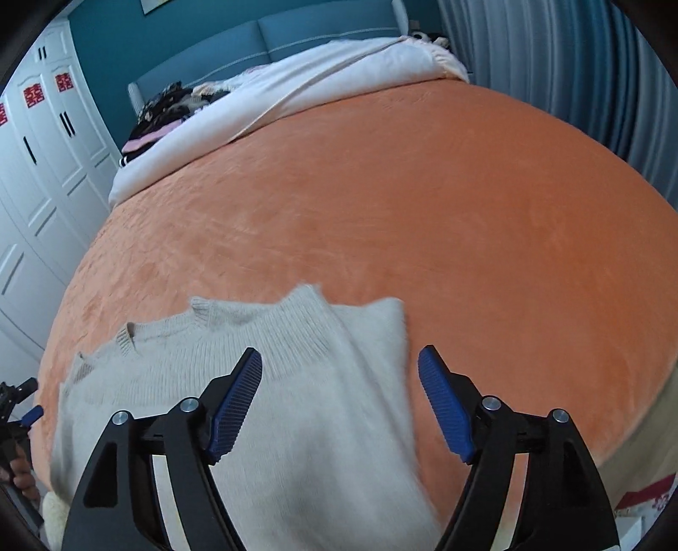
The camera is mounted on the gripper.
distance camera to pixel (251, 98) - 73.9 cm
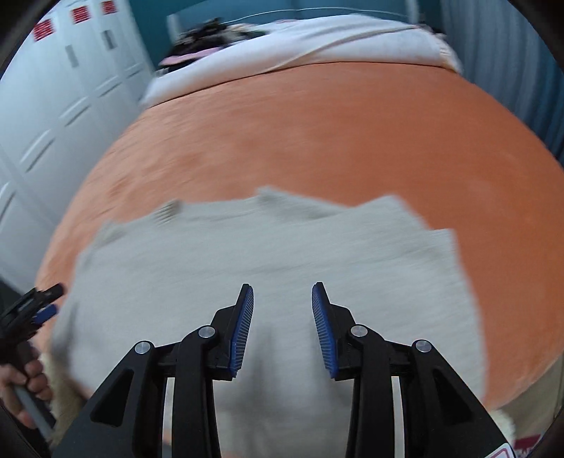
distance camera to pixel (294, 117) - 42.3 cm
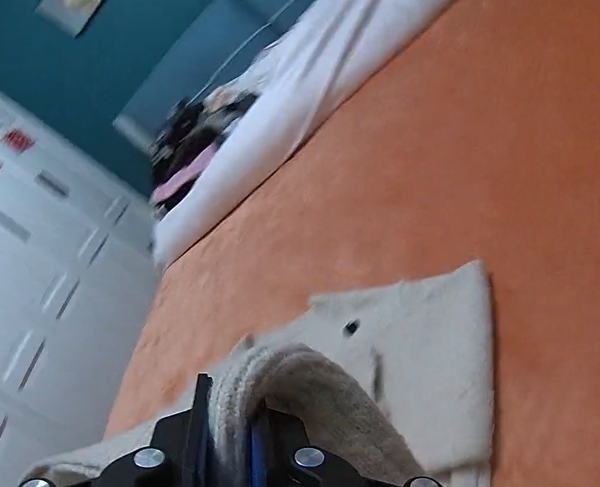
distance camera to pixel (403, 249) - 45.1 cm
